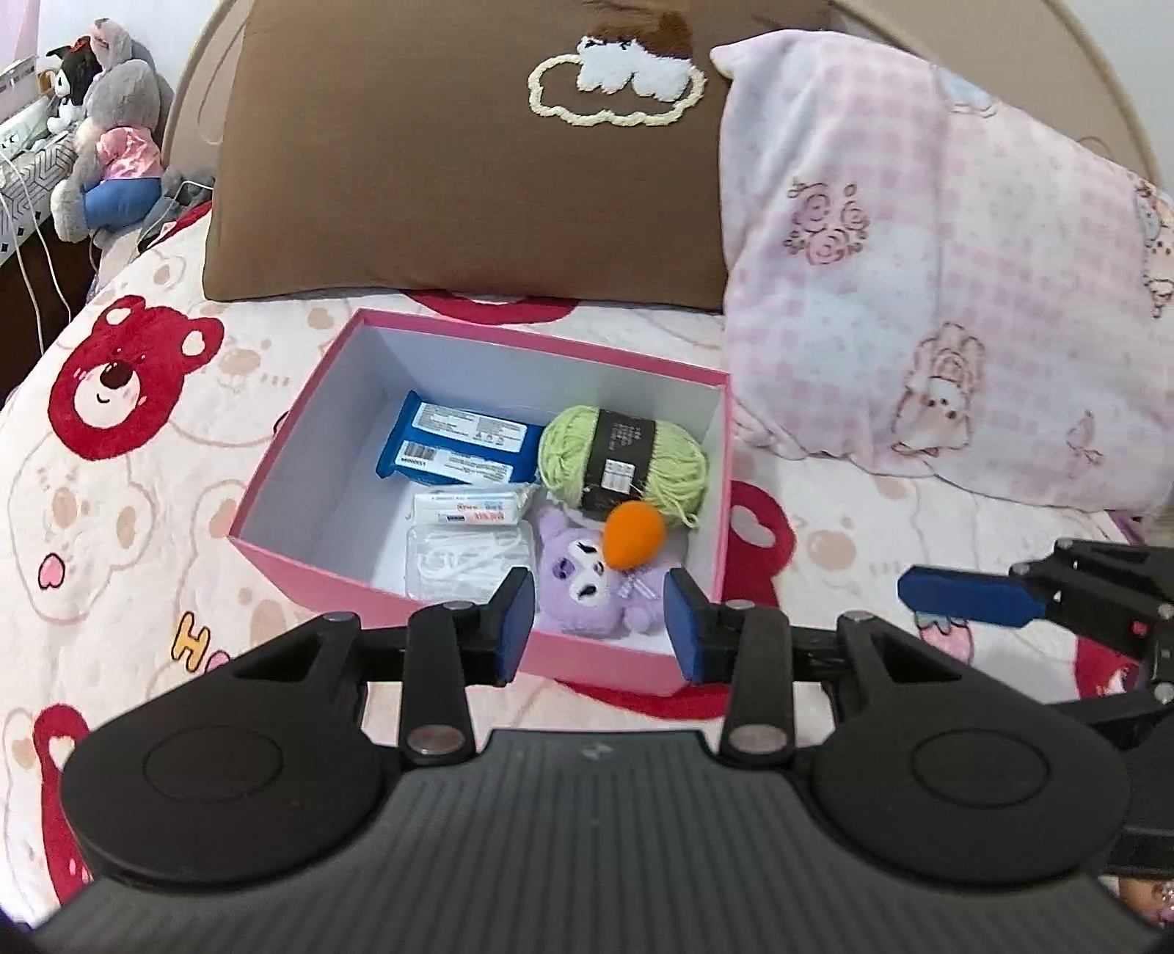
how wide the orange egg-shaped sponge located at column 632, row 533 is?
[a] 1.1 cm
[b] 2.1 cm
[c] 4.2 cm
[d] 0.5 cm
c
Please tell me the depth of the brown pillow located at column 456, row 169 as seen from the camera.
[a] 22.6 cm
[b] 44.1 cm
b
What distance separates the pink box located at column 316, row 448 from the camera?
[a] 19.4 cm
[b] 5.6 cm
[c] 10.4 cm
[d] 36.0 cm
d
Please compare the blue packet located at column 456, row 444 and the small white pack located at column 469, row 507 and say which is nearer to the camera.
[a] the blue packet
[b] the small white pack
b
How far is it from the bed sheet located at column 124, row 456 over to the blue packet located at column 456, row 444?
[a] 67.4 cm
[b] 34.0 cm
b
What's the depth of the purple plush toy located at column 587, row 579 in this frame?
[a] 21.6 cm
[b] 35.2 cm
b
